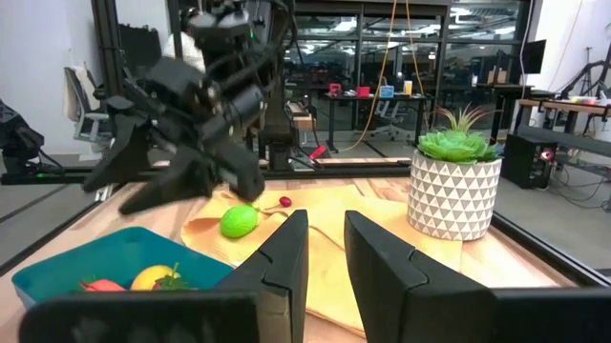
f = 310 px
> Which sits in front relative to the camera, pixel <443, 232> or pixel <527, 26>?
When pixel <443, 232> and pixel <527, 26> are compared by distance to the camera, the closer is pixel <443, 232>.
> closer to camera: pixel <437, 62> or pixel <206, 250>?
When pixel <437, 62> and pixel <206, 250> are compared by distance to the camera, the closer is pixel <206, 250>.
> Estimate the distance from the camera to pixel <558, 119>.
From the look of it, pixel <558, 119> is 3.43 metres from the camera.
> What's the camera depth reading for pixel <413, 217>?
The range from the camera to pixel <413, 217> is 0.51 metres.
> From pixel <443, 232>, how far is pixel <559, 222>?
Taking depth into account, pixel <443, 232> and pixel <559, 222> are 2.78 metres apart.
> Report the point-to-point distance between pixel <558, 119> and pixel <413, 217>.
As the crow flies, pixel <558, 119> to pixel <413, 217> is 4.01 metres.
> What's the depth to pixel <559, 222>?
Relative to the camera, pixel <559, 222> sits at a depth of 2.50 metres.
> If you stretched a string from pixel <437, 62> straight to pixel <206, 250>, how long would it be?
The segment joining pixel <437, 62> and pixel <206, 250> has a length of 4.92 metres.
